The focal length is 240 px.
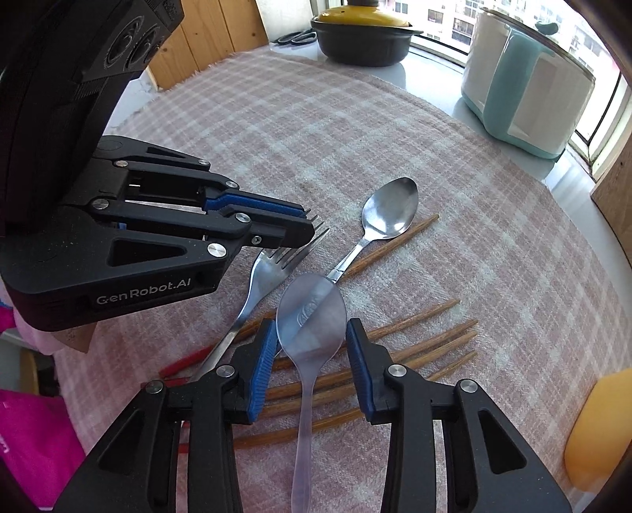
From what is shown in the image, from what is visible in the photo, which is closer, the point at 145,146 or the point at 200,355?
the point at 145,146

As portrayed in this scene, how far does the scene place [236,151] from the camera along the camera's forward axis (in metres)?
0.207

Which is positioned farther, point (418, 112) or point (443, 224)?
point (418, 112)

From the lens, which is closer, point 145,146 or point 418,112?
point 145,146

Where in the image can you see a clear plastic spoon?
[310,316]

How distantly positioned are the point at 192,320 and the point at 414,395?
13.9cm

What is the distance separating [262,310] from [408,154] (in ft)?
0.558

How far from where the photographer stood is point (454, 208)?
0.157 m

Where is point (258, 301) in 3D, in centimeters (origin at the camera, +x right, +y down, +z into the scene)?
(-3.2, 2.3, 14.4)

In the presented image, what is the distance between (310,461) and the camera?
0.340 ft

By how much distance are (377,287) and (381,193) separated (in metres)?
0.066

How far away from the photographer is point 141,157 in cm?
9.9

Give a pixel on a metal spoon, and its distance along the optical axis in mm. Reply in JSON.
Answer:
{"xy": [389, 207], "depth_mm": 155}

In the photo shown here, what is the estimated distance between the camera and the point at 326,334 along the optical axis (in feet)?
0.393

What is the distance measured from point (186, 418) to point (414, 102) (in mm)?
326

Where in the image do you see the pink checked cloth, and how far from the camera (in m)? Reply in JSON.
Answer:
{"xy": [395, 130], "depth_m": 0.196}

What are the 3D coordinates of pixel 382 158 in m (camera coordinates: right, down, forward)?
(0.060, -0.087, 0.183)

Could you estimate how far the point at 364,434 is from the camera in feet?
0.353

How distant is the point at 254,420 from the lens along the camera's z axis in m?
0.066

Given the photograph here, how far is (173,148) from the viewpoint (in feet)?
0.756
